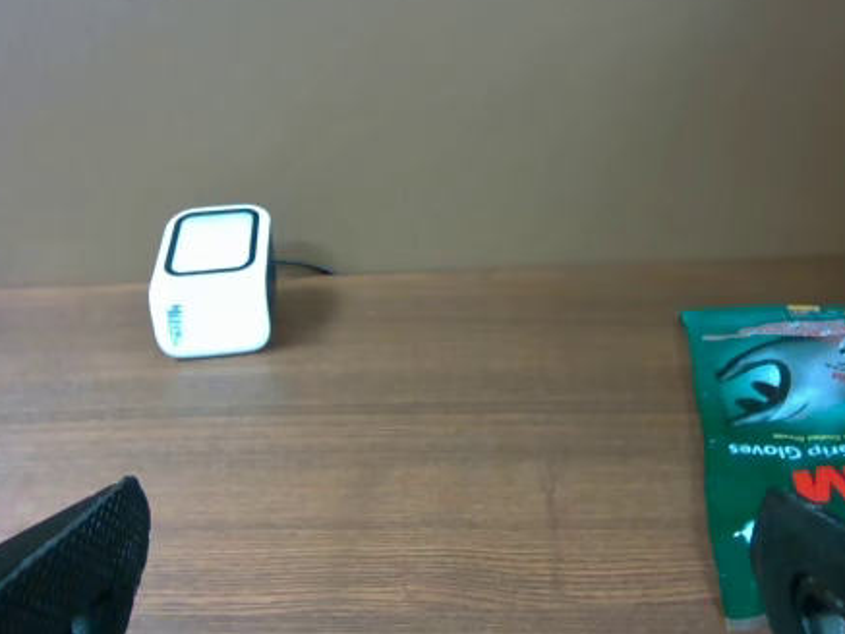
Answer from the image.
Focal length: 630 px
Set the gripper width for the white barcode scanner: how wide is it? 9.4 centimeters
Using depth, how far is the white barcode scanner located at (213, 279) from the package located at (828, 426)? 43.8 centimeters
